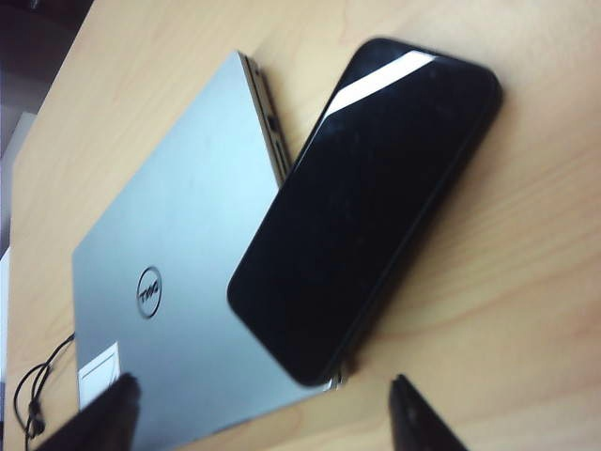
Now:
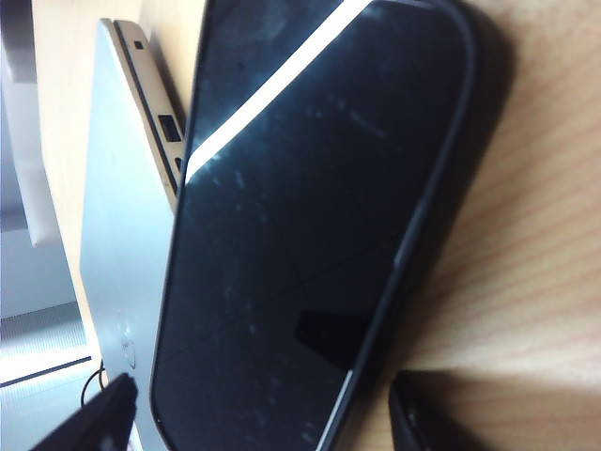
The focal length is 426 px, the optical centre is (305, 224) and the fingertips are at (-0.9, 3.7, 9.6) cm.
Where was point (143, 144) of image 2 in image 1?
[258, 128]
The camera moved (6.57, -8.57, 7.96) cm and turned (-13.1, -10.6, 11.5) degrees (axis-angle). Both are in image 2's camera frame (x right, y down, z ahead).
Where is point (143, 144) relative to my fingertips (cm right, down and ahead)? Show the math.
In image 1: (258, 128)
Lens distortion: small
Corrected for the turn = (258, 128) rotated by (13.1, 10.6, -11.5) degrees = (306, 24)
Disparity in x = 306 - 143 = 163 px
Pixels from centre = 306 - 305 = 1 px
Depth = (focal length · move right - pixels from centre · move ahead) / disparity = (426 · 6.57 - 1 · 7.96) / 163 = (2798.82 - 7.96) / 163 = 2790.86 / 163 = 17.1 cm
Right of the camera = (x - centre x) · depth / focal length = (143 - 305) · 17.1 / 426 = -6.5 cm
Down from the camera = (y - centre y) · depth / focal length = (144 - 224) · 17.1 / 426 = -3.2 cm
Offset = (right, down, depth) - fingertips = (-6.5, -3.2, 17.1) - (-0.9, 3.7, 9.6) = (-5.6, -6.9, 7.5) cm
Between the fingers? no
